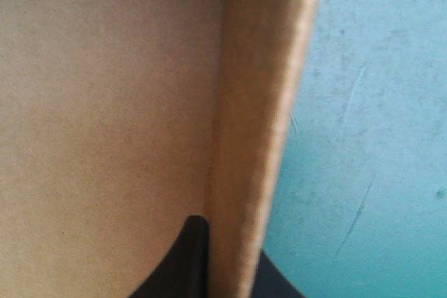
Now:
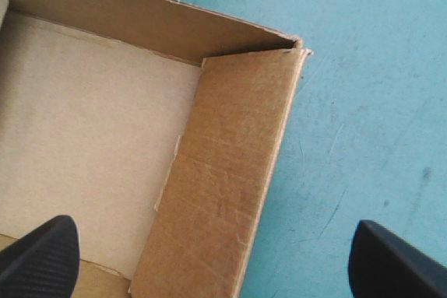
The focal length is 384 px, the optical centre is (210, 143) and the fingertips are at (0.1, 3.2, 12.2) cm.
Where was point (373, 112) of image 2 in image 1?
[415, 39]
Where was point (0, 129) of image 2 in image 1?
out of view
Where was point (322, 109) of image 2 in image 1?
[324, 45]
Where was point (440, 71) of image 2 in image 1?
out of view
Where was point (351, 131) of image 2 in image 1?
[378, 79]
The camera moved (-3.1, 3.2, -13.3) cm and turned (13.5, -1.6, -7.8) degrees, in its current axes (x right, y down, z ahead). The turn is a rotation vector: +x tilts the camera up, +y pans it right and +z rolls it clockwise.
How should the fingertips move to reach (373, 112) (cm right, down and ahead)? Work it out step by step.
In image 1: (415, 39)
Lens distortion: small
Corrected for the turn = (415, 39) rotated by (-13.5, 1.6, 7.8) degrees = (429, 160)
Shift in x = 429 - 373 = 56 px
Pixels from centre = 429 - 210 = 219 px
Depth = (focal length * move right - pixels from centre * move ahead) / shift = (384 * (-3.1) - 219 * (-13.3)) / 56 = (-1190.4 - (-2912.7)) / 56 = 1722.3 / 56 = 30.8 cm
Right of the camera = (x - centre x) * depth / focal length = (373 - 210) * 30.8 / 384 = 13.1 cm
Down from the camera = (y - centre y) * depth / focal length = (112 - 143) * 30.8 / 384 = -2.5 cm
Offset = (right, down, depth) - fingertips = (13.1, -2.5, 30.8) - (0.1, 3.2, 12.2) = (13.0, -5.7, 18.6) cm
Is that point where the fingertips would close? no
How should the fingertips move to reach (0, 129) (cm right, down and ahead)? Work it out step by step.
In image 1: out of view, so can't triangulate
Estimated depth: about 29.6 cm
Right of the camera: about -16.0 cm
Down from the camera: about -1.1 cm
Offset = (right, down, depth) - fingertips = (-16.0, -1.1, 29.6) - (0.1, 3.2, 12.2) = (-16.1, -4.3, 17.4) cm
Is that point where the fingertips would close? no
